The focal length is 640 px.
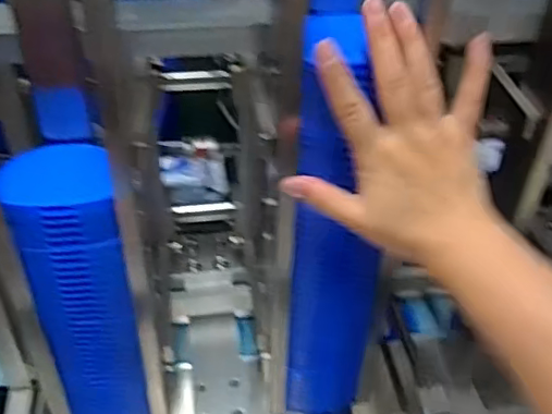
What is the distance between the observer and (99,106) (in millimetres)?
471

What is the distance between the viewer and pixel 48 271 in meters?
0.479

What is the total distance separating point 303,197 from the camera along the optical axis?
0.417 m

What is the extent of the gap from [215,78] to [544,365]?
0.352 m

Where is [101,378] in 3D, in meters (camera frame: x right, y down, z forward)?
(-0.151, 0.148, 0.580)

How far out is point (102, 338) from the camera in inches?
21.37

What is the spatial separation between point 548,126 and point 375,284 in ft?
0.618

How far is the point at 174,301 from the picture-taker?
0.683 m

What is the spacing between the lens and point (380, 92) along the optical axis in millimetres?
391

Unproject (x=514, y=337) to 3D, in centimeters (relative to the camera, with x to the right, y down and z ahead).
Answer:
(14.2, 7.6, 38.0)

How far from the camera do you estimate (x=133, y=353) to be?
56.1 cm

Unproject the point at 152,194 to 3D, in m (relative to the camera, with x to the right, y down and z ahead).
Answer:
(-0.119, -0.014, 0.633)

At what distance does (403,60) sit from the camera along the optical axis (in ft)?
1.260

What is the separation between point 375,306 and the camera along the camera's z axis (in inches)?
21.91

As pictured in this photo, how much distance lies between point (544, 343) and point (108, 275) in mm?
309

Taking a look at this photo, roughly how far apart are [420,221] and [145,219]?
31.9 centimetres
